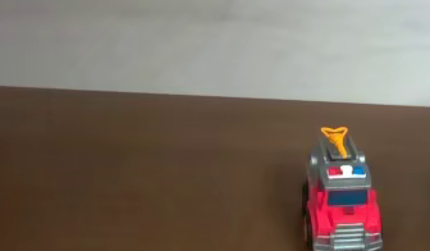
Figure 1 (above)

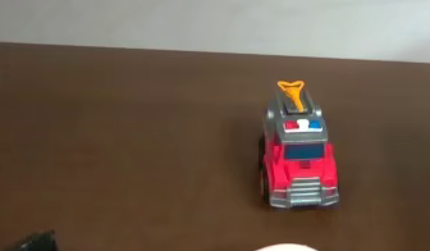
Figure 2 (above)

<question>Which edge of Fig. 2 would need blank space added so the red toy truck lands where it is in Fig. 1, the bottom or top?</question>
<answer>top</answer>
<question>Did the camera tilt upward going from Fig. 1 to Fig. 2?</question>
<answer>no</answer>
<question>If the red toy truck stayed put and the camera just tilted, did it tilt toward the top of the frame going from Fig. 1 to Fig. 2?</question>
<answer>no</answer>
